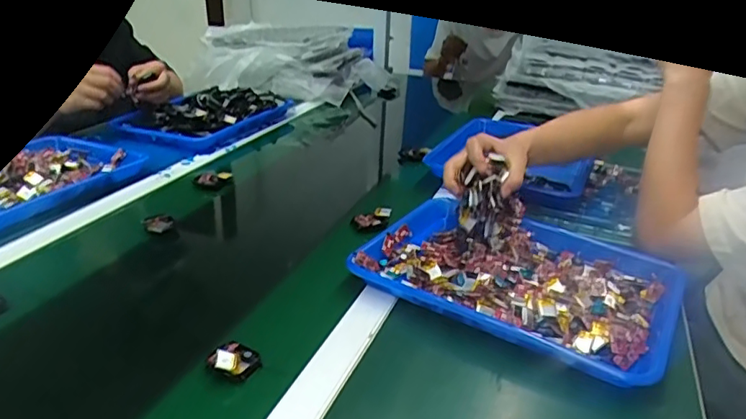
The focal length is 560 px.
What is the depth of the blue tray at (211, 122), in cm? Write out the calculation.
Edges: (131, 139), (274, 94)
True span ≈ 31.6 cm
Span in pixels = √((274 - 131)² + (139 - 94)²) = 150 px
Distance from the camera = focal length × true span / span in pixels = 560 × 31.6 / 150 = 118.0 cm
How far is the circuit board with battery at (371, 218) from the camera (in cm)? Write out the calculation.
Edges: (351, 225), (392, 210)
True span ≈ 6.2 cm
Span in pixels = √((392 - 351)² + (225 - 210)²) = 44 px
Distance from the camera = focal length × true span / span in pixels = 560 × 6.2 / 44 = 78.9 cm
